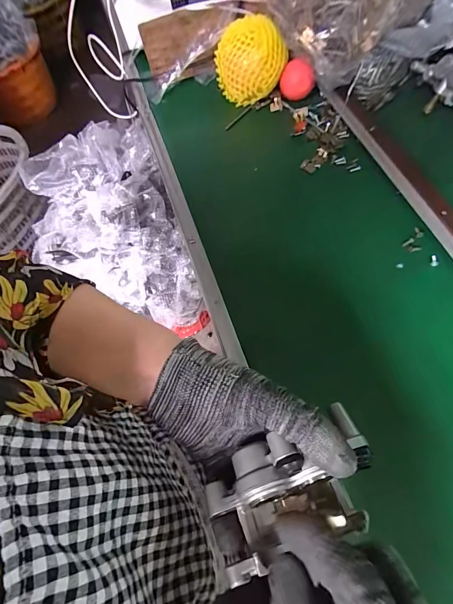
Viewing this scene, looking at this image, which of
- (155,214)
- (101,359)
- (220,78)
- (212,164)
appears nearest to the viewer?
(101,359)

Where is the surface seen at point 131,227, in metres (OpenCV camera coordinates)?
(-0.199, -0.156, 0.678)

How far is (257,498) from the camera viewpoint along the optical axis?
0.610 feet

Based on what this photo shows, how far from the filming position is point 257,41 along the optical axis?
0.437 meters

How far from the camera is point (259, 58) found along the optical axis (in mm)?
442

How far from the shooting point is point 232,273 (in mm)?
530

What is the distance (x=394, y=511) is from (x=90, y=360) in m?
0.292

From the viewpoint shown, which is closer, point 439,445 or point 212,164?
point 439,445

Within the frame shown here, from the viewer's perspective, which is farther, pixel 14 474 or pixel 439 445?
pixel 439 445

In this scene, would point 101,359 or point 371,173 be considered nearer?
point 101,359

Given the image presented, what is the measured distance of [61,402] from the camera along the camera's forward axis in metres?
0.171

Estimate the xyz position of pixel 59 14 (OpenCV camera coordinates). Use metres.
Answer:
(-1.042, -1.790, 2.022)

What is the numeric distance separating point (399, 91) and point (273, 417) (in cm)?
55.1

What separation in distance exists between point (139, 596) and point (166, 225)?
0.661 metres

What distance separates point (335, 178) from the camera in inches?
17.01

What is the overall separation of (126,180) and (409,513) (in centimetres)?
72.0

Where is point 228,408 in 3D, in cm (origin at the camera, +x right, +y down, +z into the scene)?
(0.1, 6.1, 18.7)

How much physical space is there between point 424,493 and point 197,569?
0.207 metres

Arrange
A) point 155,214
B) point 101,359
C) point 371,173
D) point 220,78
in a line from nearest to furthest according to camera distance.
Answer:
point 101,359 → point 371,173 → point 220,78 → point 155,214

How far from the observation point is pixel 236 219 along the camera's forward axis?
53.1 centimetres

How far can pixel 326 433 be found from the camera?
17.8 cm

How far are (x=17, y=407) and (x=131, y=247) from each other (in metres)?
0.577

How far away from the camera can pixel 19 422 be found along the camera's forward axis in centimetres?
16.9
